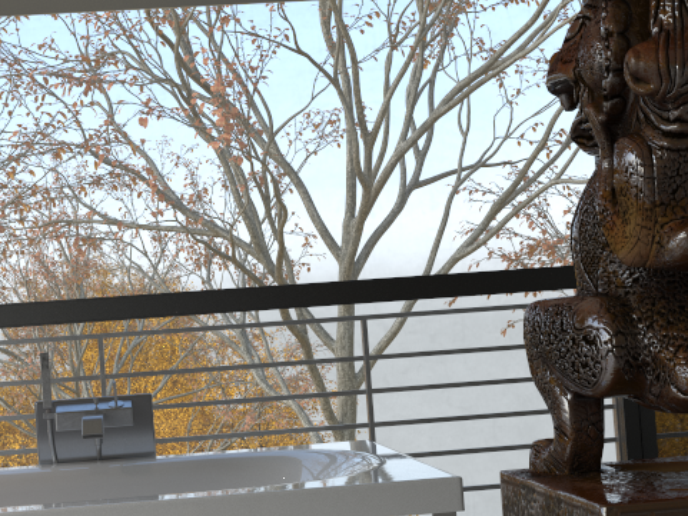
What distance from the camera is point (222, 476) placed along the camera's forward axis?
4.06 meters

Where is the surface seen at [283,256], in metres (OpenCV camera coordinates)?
(-0.84, -0.02, 17.70)

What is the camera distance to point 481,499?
22.0 ft

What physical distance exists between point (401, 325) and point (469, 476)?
12.2 m

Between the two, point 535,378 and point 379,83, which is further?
point 379,83

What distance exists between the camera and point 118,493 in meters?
4.01

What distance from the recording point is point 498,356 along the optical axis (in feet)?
22.7

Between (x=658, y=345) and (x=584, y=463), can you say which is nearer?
(x=658, y=345)

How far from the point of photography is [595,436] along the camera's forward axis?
25.0 inches

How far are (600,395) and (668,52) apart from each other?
161 mm

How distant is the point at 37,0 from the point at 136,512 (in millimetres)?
2580

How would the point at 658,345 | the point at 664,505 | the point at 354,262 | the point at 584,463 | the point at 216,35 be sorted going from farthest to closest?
the point at 354,262, the point at 216,35, the point at 584,463, the point at 658,345, the point at 664,505

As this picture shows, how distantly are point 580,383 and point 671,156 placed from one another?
118mm

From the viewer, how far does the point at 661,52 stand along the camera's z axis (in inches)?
21.9

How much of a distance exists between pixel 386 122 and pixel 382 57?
35.2 ft

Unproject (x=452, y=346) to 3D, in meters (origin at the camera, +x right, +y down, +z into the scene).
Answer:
(0.58, 0.48, 6.81)

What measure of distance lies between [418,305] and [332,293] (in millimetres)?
1815

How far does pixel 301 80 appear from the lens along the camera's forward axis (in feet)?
23.0

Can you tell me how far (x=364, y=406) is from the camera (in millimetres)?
6672

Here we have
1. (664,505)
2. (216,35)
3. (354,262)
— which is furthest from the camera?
(354,262)

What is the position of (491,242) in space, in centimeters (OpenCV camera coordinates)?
(79, -8, 698)

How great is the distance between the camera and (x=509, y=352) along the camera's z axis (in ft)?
22.5

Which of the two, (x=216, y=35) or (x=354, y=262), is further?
(x=354, y=262)
